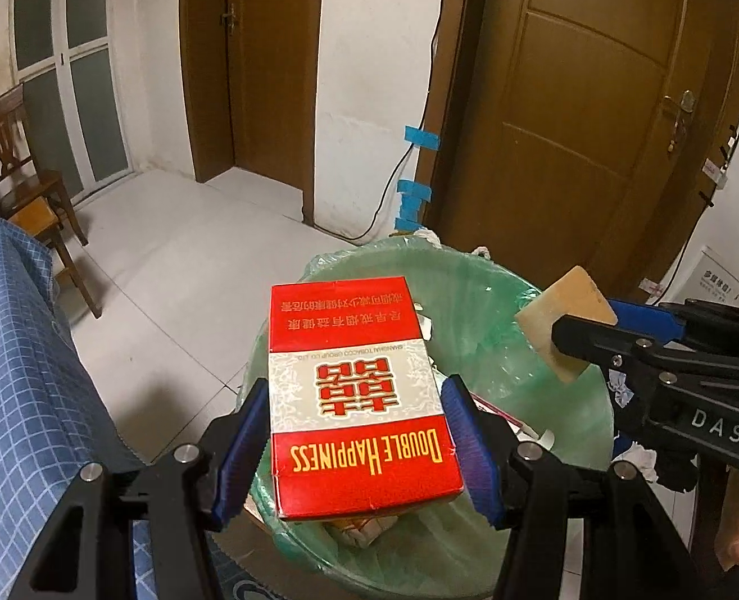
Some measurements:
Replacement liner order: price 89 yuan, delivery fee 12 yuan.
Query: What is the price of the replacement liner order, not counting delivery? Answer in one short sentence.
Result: The price is 89 yuan.
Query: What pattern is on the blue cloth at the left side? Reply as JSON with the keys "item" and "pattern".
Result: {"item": "blue cloth", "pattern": "grid of light lines"}
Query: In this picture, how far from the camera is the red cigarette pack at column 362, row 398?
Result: 108 mm
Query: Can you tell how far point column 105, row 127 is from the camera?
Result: 1595 mm
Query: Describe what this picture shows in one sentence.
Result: A red and white Double Happiness pack is held over a bin with a green liner, in a room with brown doors and a pale tiled floor.
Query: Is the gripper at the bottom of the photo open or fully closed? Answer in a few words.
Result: Open, around a box
